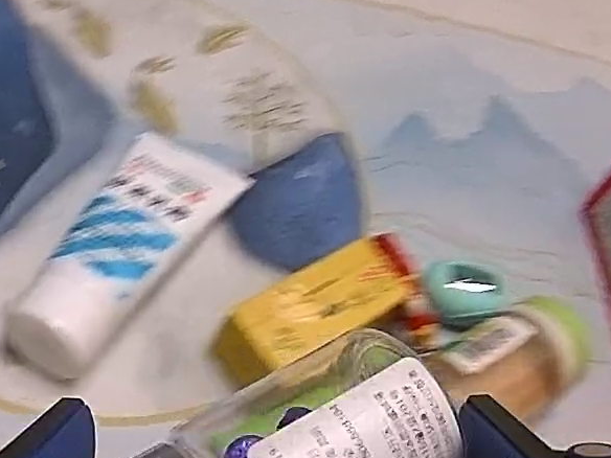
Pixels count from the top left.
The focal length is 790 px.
- Tapping the white cream tube on its left edge sends it which way, away from the centre or toward the centre of the image?
[1] away from the centre
[2] toward the centre
- [2] toward the centre
- If an object at the centre and the white cream tube were listed from left to right, would the white cream tube be listed after or before the centre object?
[1] after
[2] before
- [2] before
